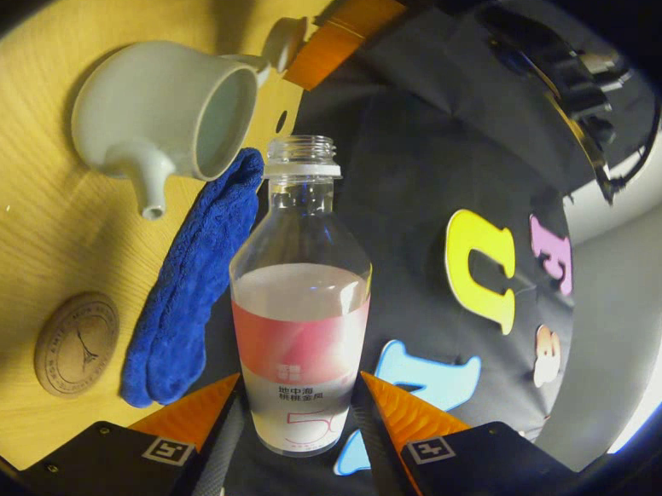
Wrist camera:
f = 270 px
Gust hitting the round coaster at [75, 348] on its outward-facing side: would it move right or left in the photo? Right.
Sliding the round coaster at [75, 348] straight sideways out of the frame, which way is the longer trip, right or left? Right.
